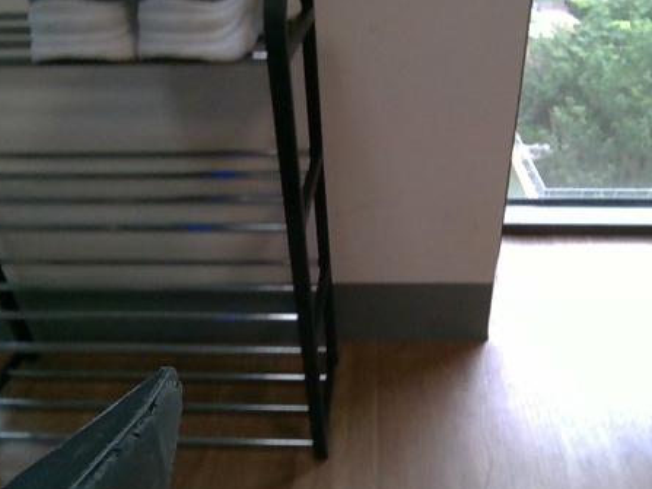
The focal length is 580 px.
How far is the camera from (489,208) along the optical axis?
72.2cm

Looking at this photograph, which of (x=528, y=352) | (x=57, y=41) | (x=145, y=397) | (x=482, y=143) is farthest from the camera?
(x=528, y=352)

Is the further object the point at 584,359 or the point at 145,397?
the point at 584,359

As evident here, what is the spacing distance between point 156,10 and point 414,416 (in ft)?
1.890

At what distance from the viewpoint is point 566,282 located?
3.273ft

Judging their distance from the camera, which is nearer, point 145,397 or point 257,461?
point 145,397

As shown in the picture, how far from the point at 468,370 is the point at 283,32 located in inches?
22.82

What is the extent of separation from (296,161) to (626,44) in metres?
0.776

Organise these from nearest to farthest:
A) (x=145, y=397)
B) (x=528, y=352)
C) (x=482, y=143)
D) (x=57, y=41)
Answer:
(x=145, y=397), (x=57, y=41), (x=482, y=143), (x=528, y=352)

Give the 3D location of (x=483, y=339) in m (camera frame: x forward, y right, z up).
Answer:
(0.876, 0.243, -0.146)

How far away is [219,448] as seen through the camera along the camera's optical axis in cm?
74.8

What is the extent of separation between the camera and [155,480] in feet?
0.296

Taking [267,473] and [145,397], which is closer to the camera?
[145,397]

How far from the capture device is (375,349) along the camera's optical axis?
34.80 inches

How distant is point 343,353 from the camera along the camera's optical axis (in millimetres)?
878

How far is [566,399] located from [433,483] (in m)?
0.240

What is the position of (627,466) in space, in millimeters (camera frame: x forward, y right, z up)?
(683, 375, -276)

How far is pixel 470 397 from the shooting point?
2.605ft

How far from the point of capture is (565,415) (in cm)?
75.7

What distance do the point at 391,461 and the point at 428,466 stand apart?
46 millimetres

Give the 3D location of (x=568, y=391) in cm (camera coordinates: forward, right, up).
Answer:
(79.3, 34.4, -21.0)

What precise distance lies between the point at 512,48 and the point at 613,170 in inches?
23.54

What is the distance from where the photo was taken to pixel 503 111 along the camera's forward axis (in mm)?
667
